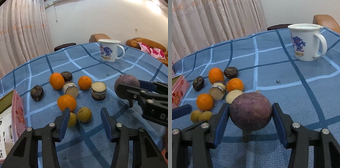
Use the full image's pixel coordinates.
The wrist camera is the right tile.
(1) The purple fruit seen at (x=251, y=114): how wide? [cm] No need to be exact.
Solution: 4 cm
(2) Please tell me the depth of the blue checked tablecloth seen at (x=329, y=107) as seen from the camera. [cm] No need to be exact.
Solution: 12 cm
